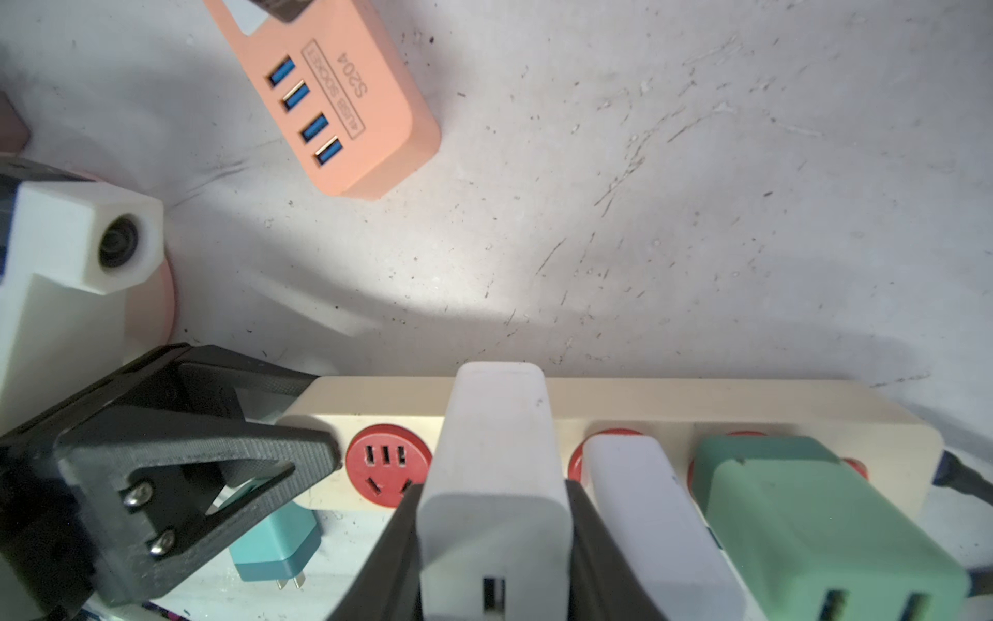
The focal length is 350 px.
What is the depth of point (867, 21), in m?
0.122
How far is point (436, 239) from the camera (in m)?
0.164
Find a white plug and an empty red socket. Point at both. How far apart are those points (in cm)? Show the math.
White plug: pixel (493, 431), depth: about 8.8 cm
Empty red socket: pixel (386, 458), depth: about 14.0 cm
Gap across the image: about 5.1 cm
Depth gap = 14.0 - 8.8 = 5.2 cm
Distance = sqrt(gap across the image^2 + depth gap^2) = sqrt(5.1^2 + 5.2^2) = 7.3 cm
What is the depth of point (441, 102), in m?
0.150
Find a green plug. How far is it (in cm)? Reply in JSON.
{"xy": [805, 528], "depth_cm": 9.1}
